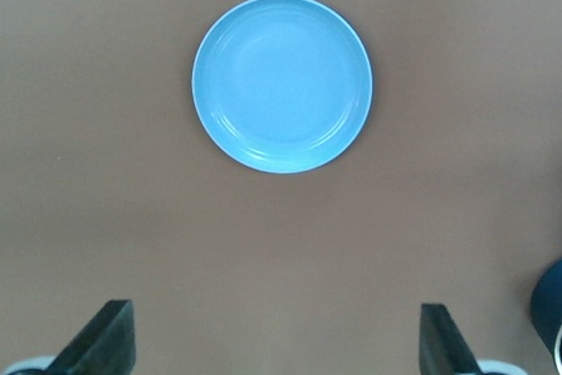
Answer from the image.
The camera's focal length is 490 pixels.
Is the gap between the fingertips and the blue plate located at (281, 67) smaller than 100 centimeters? Answer yes or no.
yes
